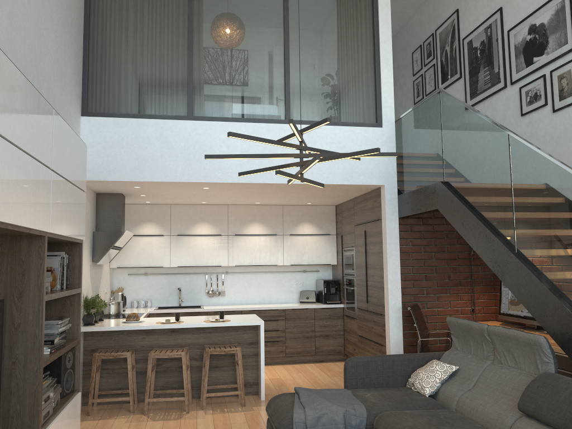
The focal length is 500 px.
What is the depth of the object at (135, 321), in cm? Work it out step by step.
Endpoints: (122, 321), (145, 320)
Physical size ≈ 26.3 cm
Size in the image = √((145 − 122)² + (321 − 320)²) = 23 px
Distance from the camera = focal length × physical size / size in the image = 500 × 26.3 / 23 = 571.7 cm
